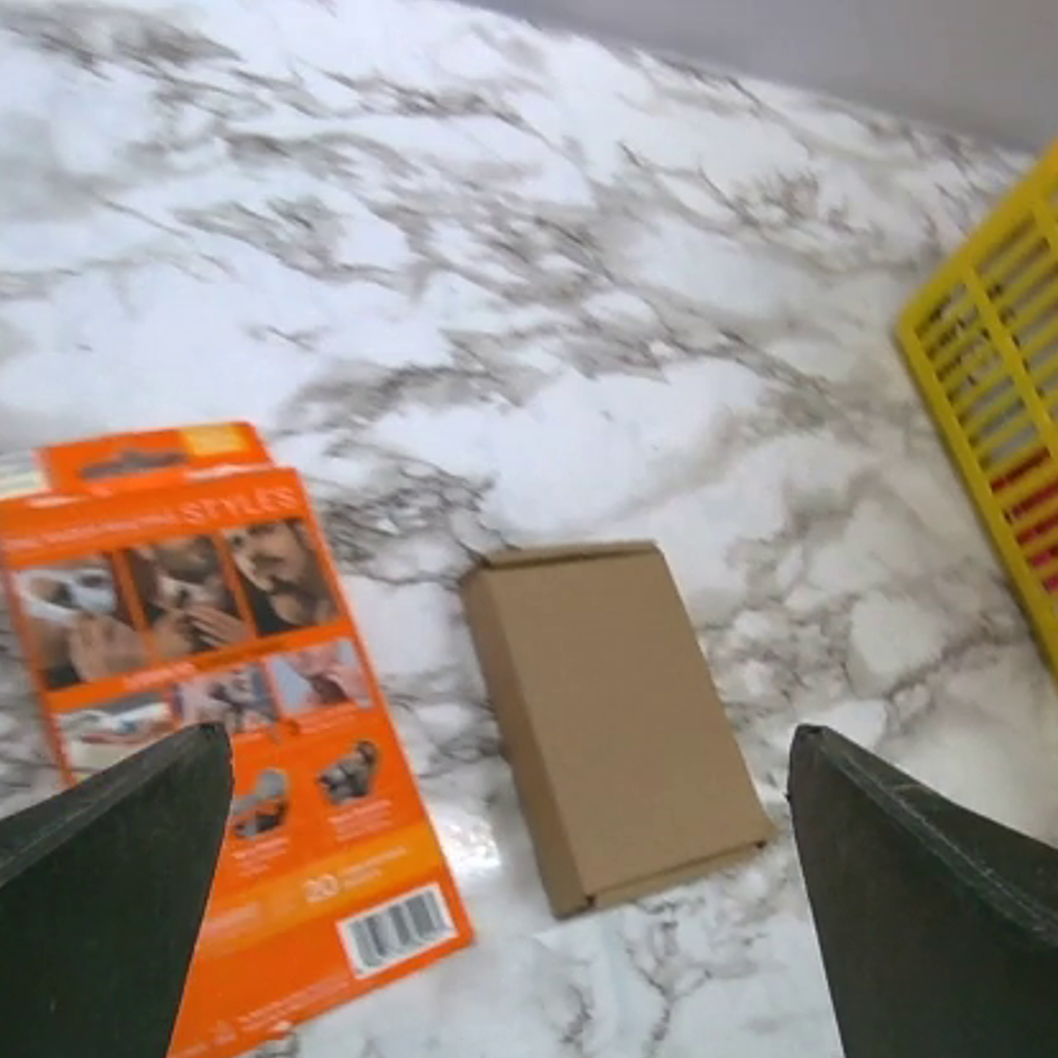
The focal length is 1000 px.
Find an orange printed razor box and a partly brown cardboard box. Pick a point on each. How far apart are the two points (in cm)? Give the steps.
Orange printed razor box: pixel (175, 596), depth: about 31.5 cm
Partly brown cardboard box: pixel (629, 770), depth: about 36.3 cm
Offset in the image plane: about 16.0 cm
Depth offset = 36.3 - 31.5 = 4.8 cm
Total distance = sqrt(offset in the image plane^2 + depth offset^2) = sqrt(16.0^2 + 4.8^2) = 16.7 cm
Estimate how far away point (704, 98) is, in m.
0.595
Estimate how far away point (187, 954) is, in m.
0.134
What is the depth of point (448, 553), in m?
0.398
